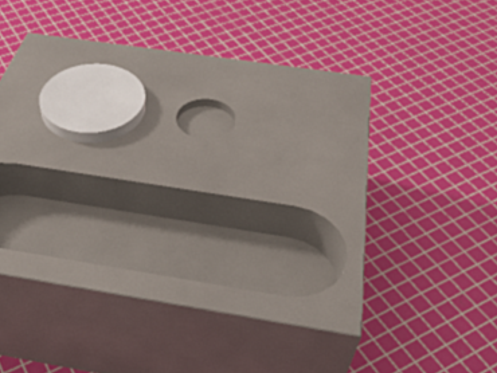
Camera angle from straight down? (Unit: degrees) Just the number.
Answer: 43
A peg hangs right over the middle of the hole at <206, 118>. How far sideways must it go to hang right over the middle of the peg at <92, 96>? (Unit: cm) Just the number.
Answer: 6
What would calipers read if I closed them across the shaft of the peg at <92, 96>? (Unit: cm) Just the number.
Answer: 5
